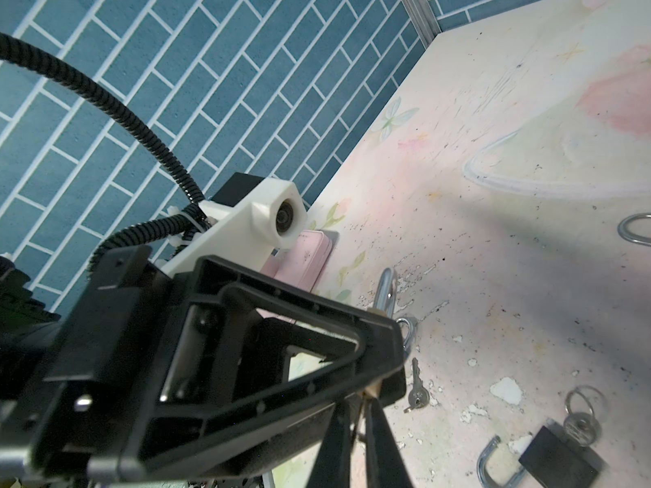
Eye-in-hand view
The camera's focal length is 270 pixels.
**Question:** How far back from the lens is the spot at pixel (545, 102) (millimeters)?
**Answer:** 301 millimeters

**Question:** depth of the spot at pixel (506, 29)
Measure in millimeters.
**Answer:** 425 millimeters

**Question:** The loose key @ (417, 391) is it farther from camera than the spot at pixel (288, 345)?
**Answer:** yes

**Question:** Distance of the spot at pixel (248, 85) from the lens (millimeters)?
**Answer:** 551 millimeters

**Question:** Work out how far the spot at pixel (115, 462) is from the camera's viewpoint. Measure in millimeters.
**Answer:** 74 millimeters

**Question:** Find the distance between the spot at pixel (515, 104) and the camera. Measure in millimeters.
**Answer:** 332 millimeters

